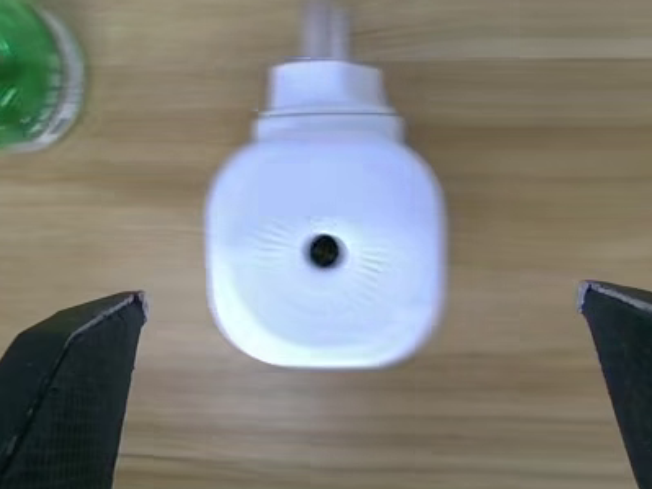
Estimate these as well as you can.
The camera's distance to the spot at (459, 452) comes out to 19.2 centimetres.
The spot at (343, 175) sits 13.2 centimetres from the camera.
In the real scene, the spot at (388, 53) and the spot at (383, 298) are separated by 7.7 centimetres, point to point.
